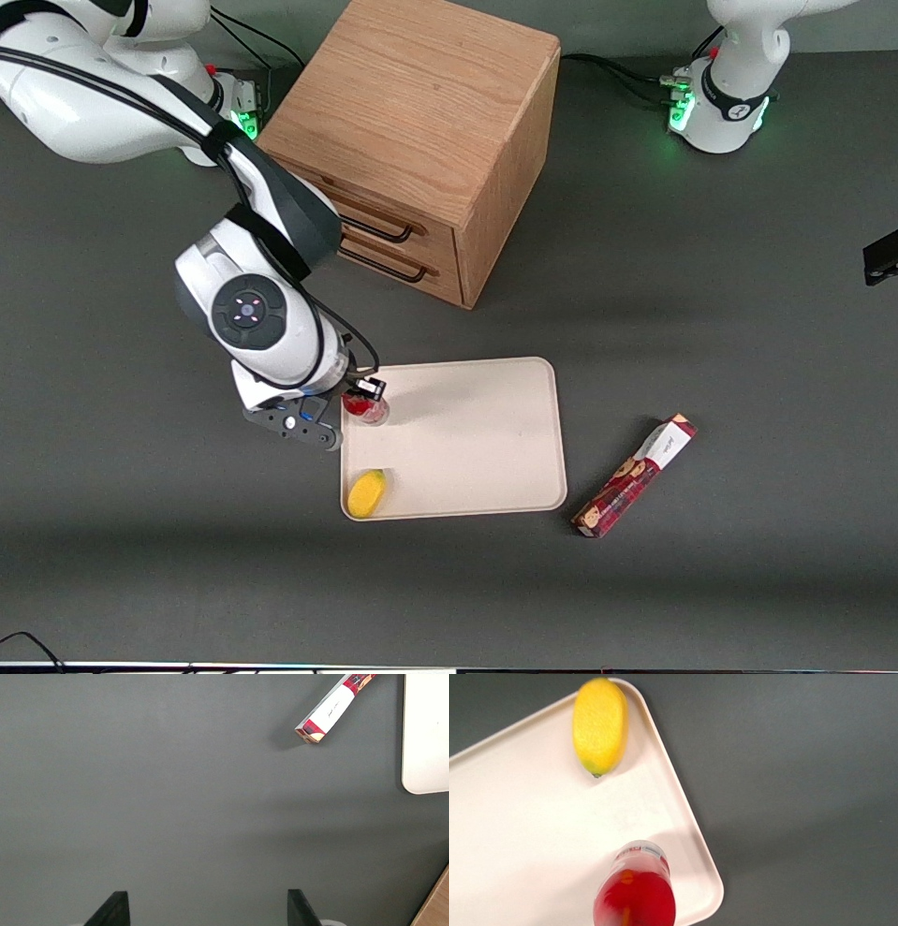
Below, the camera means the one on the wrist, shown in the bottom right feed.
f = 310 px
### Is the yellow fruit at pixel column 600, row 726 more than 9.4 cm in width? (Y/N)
N

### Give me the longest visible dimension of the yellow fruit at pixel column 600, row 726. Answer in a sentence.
The real-world length of the yellow fruit at pixel column 600, row 726 comes to approximately 8.5 cm.

